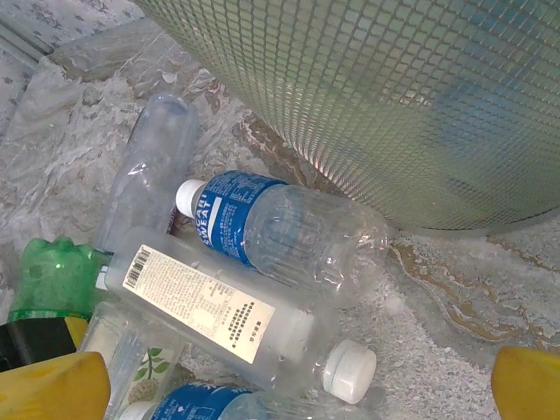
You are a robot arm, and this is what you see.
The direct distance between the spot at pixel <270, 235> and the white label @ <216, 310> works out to 5.5 centimeters.
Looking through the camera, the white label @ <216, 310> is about 23.3 centimeters away.
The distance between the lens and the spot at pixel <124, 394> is 26.0 centimeters.
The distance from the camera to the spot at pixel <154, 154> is 34.1 centimeters.
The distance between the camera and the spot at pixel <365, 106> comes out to 12.1 centimeters.
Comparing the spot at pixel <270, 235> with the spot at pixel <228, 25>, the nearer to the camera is the spot at pixel <228, 25>.
